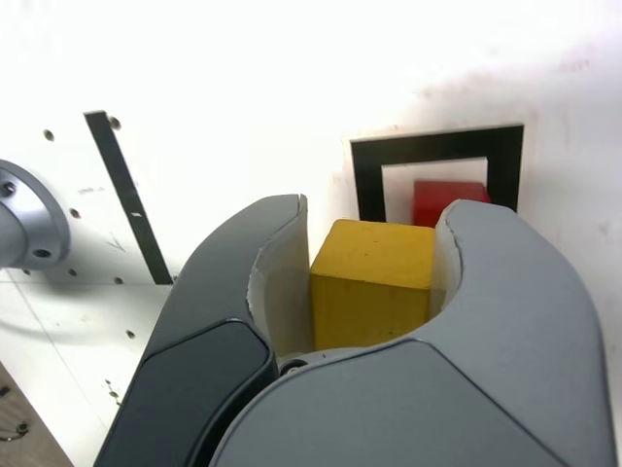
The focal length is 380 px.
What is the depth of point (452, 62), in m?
0.203
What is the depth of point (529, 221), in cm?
23.1
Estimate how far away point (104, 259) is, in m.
0.340
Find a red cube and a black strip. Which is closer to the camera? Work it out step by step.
Red cube: at (432, 195), depth ≈ 21.7 cm
Black strip: at (98, 122), depth ≈ 27.4 cm
Comparison: 21.7 < 27.4
Closer to the camera: red cube
